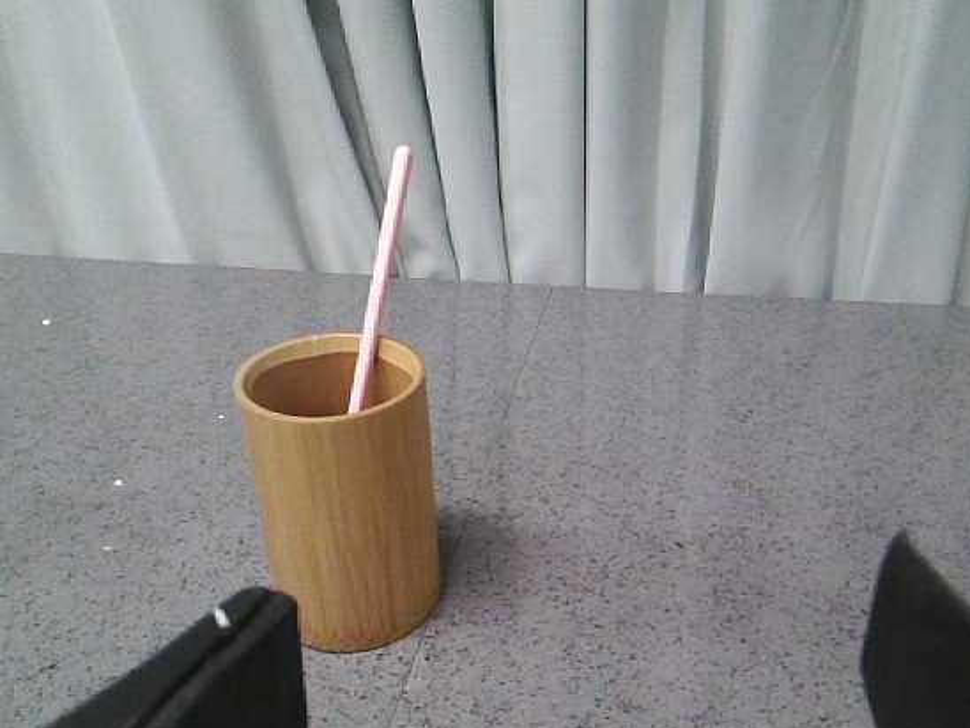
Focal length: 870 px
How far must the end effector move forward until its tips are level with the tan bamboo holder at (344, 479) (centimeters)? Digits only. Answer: 23.4
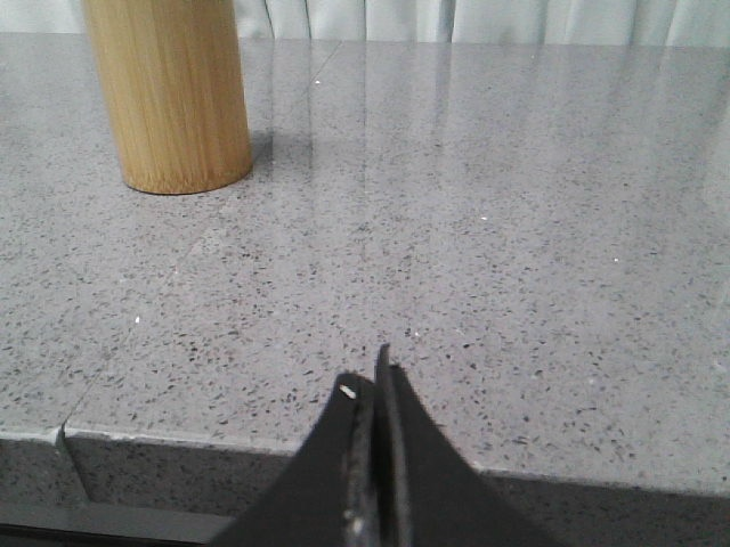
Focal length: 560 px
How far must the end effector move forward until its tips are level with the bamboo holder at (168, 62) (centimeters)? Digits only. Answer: 21.4
